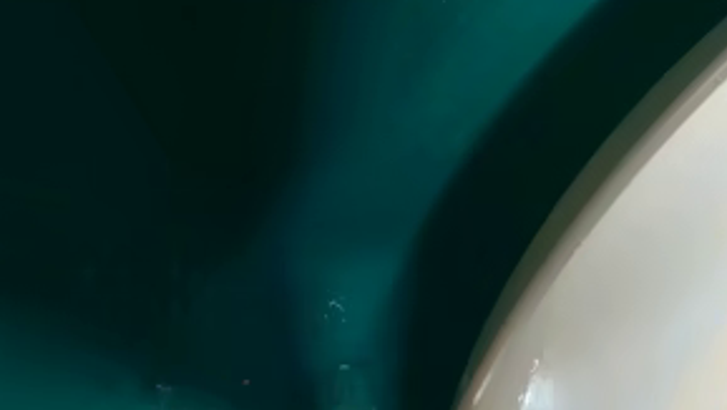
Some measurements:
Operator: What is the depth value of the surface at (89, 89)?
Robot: 8.1 cm.
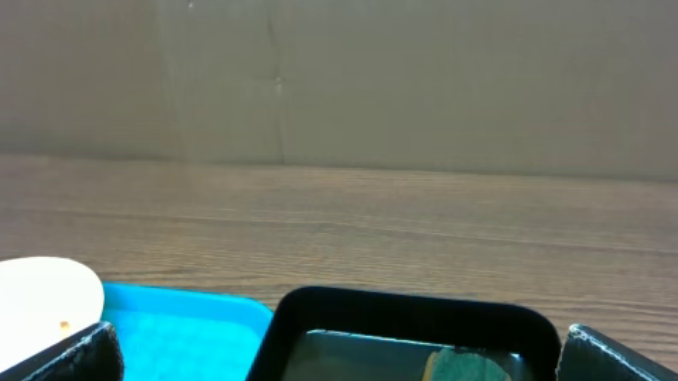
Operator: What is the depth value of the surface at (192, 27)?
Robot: 58.1 cm.
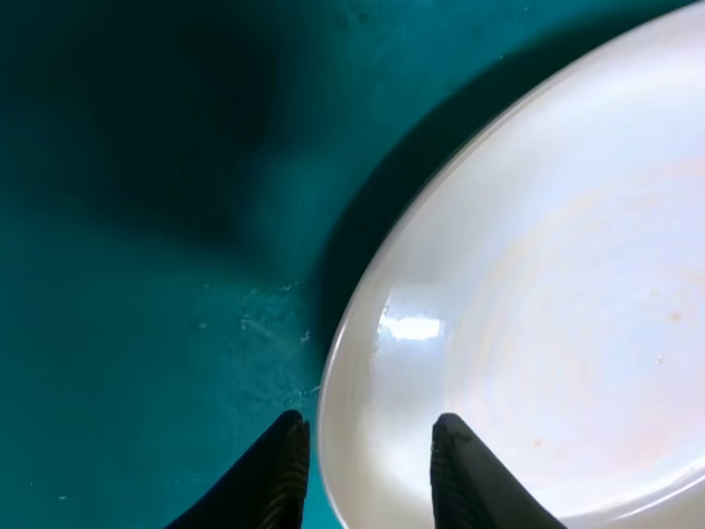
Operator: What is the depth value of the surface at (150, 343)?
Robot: 11.5 cm.
